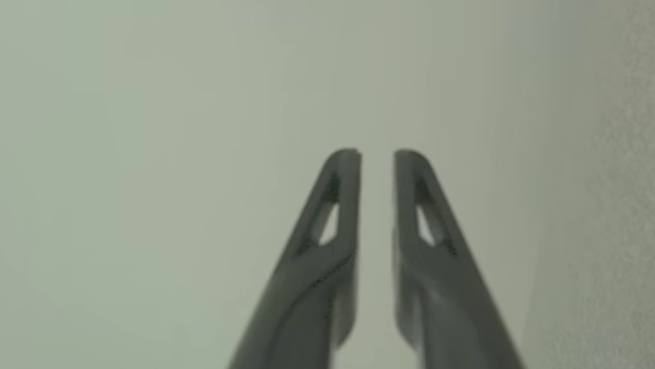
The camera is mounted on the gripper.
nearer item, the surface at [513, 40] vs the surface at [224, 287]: surface at [513, 40]
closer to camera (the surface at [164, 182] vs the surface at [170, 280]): surface at [164, 182]
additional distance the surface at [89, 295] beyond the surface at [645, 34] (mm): 784
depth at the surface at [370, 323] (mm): 1002
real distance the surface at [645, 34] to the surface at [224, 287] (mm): 852
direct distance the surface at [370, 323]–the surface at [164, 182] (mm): 400
